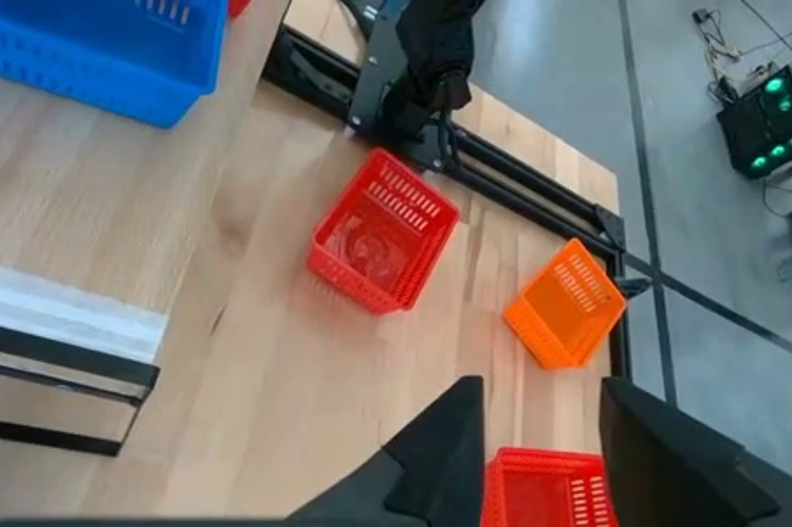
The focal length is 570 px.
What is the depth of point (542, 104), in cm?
239.6
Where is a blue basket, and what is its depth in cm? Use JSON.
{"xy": [123, 34], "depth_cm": 35.6}
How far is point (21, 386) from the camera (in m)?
0.387
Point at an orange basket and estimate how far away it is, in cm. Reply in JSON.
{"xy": [563, 314], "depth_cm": 73.6}
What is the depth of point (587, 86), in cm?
267.2
